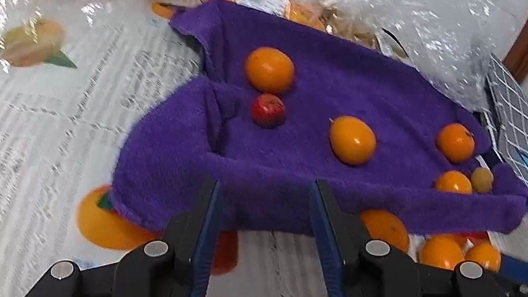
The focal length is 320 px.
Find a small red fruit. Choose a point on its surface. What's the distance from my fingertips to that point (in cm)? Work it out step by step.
Where the fingertips would meet: pixel (264, 190), depth ≈ 13.1 cm
Small red fruit: pixel (266, 110), depth ≈ 22.0 cm
Ahead = object depth - fingertip depth = 22.0 - 13.1 = 8.9 cm
Right of the fingertips ≈ 0.1 cm
Down from the fingertips ≈ -3.2 cm
Straight-line distance = √(ahead² + right² + down²) = √(8.9² + 0.1² + (-3.2)²) = 9.5 cm
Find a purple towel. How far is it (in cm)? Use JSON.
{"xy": [200, 134], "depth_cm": 15.3}
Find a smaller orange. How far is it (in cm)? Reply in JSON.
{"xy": [384, 225], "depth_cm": 16.1}
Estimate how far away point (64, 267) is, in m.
0.063
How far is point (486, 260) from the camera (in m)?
0.166
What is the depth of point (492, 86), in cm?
41.1
